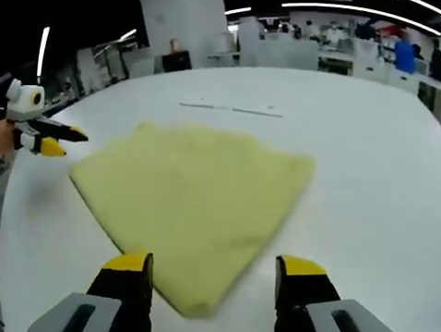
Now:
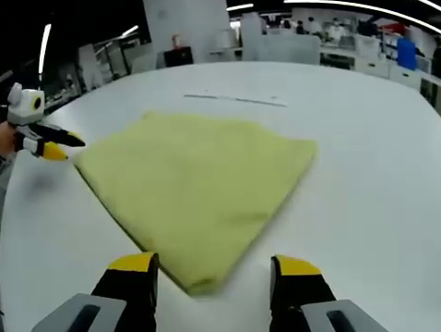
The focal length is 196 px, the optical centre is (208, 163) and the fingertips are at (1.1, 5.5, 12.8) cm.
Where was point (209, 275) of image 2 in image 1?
[204, 300]
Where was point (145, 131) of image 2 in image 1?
[140, 143]
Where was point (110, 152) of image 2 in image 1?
[105, 163]
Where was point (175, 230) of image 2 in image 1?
[169, 252]
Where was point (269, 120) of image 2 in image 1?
[266, 133]
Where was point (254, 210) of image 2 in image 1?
[249, 233]
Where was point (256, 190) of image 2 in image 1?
[250, 212]
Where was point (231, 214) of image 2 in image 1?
[225, 236]
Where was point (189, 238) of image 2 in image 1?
[183, 261]
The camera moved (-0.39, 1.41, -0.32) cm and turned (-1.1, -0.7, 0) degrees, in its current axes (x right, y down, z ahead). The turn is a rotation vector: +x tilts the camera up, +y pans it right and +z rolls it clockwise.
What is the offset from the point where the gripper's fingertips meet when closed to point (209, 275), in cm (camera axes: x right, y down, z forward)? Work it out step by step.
In image 1: (204, 300)
Lens distortion: too large to triangulate
Depth ≈ 11.6 cm
Right of the camera ≈ 0.1 cm
Down from the camera ≈ 7.5 cm
From the fingertips = (right, down, depth) − fingertips = (0.1, 7.5, 11.6) − (1.1, 5.5, 12.8) = (-1.0, 2.0, -1.2) cm
Between the fingers? no
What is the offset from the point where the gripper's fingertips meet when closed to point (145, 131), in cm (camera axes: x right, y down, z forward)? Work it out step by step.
In image 1: (140, 143)
Lens distortion: small
Without the rotation = (140, 143) rotated by (1.1, 0.7, 0) degrees = (143, 139)
Disparity in y = 139 − 131 = 8 px, too small to triangulate
Depth ≈ 33.9 cm
Right of the camera ≈ -11.3 cm
Down from the camera ≈ -5.7 cm
From the fingertips = (right, down, depth) − fingertips = (-11.3, -5.7, 33.9) − (1.1, 5.5, 12.8) = (-12.4, -11.2, 21.1) cm
Between the fingers? no
